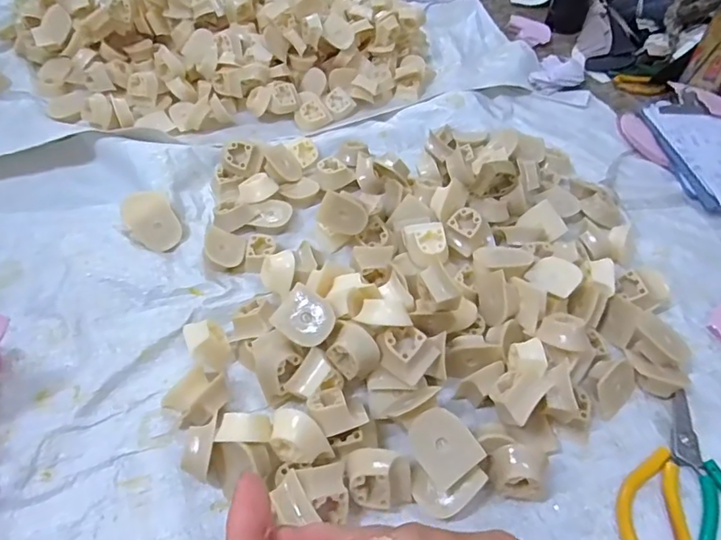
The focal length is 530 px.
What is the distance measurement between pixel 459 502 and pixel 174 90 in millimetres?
592

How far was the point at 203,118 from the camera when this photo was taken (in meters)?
0.669

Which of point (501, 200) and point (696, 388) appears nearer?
point (696, 388)

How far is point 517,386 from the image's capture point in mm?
411

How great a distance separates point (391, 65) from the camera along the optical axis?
0.781 meters

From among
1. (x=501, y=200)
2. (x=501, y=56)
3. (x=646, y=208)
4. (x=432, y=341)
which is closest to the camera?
(x=432, y=341)

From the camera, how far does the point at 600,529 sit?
403 mm

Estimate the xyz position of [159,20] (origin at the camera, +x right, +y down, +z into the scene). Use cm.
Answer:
(-28.8, -35.6, 72.9)

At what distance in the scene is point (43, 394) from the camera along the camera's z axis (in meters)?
0.424

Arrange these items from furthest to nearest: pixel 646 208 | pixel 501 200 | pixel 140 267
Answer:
pixel 646 208, pixel 501 200, pixel 140 267

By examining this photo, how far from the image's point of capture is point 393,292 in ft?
1.559

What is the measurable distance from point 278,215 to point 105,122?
0.273 metres

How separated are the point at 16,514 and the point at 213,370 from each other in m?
0.167

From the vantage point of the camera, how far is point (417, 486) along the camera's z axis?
39.4 cm

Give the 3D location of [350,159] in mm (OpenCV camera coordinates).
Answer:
(-13, -135, 635)

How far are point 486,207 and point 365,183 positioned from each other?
0.458ft

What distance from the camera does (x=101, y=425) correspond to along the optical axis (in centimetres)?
42.2

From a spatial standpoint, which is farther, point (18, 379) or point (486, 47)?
point (486, 47)

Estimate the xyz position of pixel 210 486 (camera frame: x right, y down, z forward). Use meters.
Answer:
(-0.114, 0.164, 0.401)

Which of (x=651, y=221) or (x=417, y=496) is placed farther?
(x=651, y=221)

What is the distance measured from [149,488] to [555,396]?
31.5cm

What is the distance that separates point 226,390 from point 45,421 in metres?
0.142

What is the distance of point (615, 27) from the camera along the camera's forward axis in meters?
0.924
